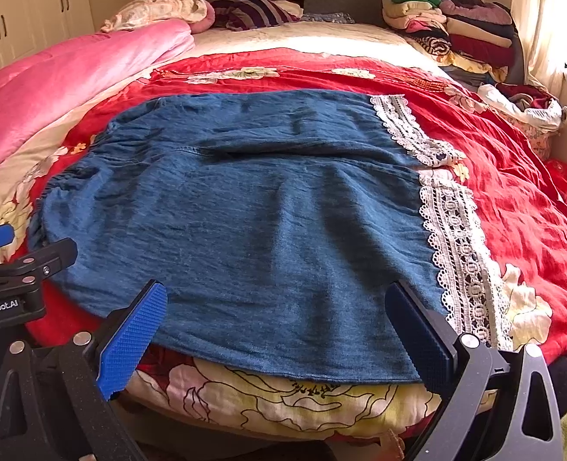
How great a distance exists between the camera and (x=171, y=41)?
0.734m

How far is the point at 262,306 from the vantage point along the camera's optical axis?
0.597ft

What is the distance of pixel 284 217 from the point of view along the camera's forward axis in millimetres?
224

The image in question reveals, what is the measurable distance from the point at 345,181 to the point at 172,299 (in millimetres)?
180

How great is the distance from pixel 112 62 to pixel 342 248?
0.845m

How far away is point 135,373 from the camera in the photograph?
0.167 m

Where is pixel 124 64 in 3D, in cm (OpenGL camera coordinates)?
(-49.4, 51.0, -60.5)

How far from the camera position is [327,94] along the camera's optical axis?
38.7 cm

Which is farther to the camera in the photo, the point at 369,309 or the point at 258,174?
the point at 258,174

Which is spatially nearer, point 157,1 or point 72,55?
point 72,55

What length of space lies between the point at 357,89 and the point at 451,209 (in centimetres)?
31.2

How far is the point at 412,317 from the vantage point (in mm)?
86

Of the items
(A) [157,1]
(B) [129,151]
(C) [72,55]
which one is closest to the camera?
(B) [129,151]

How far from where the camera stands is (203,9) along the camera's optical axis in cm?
102.6

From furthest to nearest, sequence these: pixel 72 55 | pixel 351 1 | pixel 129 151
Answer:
pixel 351 1 → pixel 72 55 → pixel 129 151

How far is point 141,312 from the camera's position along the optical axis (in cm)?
8.5

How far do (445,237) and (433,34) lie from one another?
1629 mm

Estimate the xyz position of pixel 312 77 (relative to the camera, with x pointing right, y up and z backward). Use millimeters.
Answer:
(61, 299, -465)

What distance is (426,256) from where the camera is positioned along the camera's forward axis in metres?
0.199

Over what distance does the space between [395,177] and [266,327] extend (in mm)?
188

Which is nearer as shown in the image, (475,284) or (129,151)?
(475,284)

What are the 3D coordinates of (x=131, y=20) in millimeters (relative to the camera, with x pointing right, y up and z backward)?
(-674, 930, -770)

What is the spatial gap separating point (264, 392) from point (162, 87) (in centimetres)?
55.5
